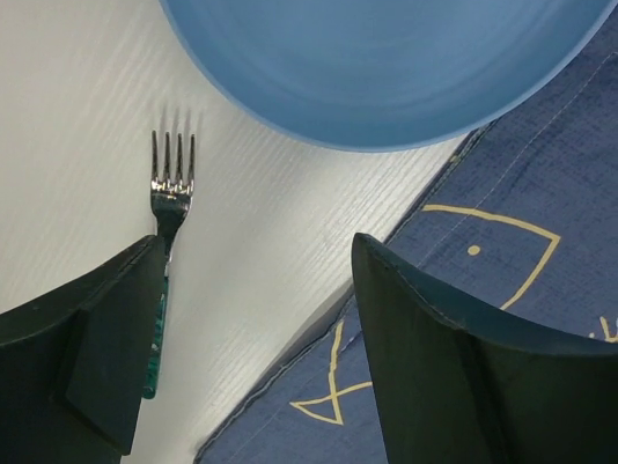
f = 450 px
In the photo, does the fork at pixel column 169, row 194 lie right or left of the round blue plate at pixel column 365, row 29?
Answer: left
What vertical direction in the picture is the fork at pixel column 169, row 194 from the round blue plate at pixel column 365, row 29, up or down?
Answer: down
